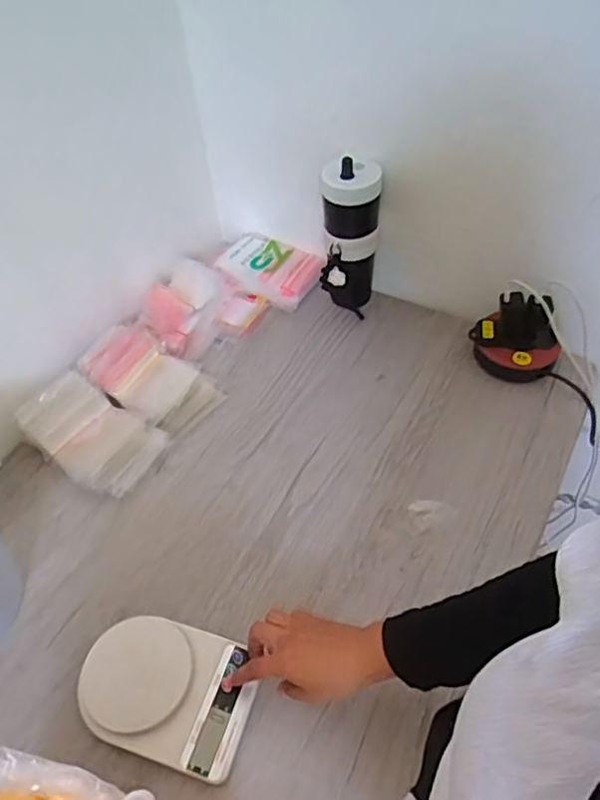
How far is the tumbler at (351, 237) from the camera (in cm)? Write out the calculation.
Endpoints: (351, 155), (338, 307)
Actual span: about 23.5 cm
Apparent span = sqrt((351 - 338)^2 + (307 - 155)^2) = 153 px
Focal length: about 610 px
Depth = focal length * actual span / apparent span = 610 * 23.5 / 153 = 93.7 cm
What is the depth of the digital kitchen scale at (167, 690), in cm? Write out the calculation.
Endpoints: (82, 666), (247, 720)
Actual span: about 18.3 cm
Apparent span = sqrt((247 - 82)^2 + (720 - 666)^2) = 174 px
Depth = focal length * actual span / apparent span = 610 * 18.3 / 174 = 64.2 cm
